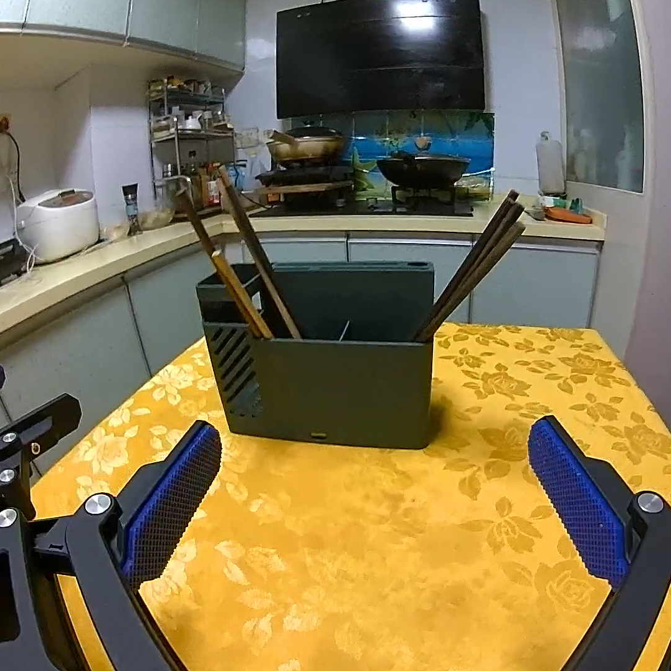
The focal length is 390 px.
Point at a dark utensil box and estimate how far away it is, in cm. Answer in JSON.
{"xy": [354, 382], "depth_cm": 32.9}
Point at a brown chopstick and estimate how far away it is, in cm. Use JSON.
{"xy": [486, 265], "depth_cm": 25.7}
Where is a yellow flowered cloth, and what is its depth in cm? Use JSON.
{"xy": [327, 577], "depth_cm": 22.3}
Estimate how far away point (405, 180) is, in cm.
120.9
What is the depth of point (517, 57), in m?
1.23
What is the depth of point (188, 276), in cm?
105.5
